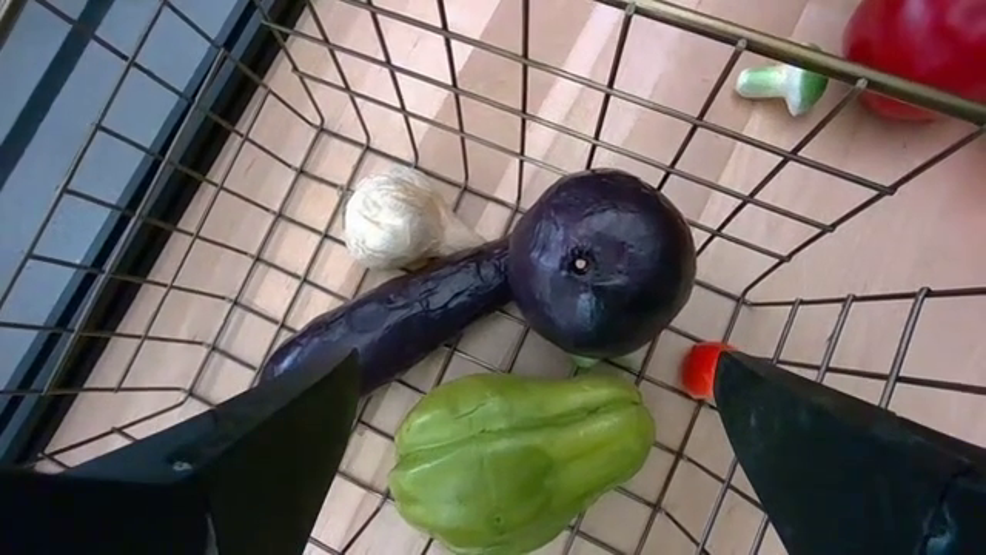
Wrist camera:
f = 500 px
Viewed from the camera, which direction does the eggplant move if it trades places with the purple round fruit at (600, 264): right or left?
right

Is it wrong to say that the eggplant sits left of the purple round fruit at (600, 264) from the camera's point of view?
no

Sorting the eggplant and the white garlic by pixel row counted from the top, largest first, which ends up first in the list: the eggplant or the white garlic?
the eggplant

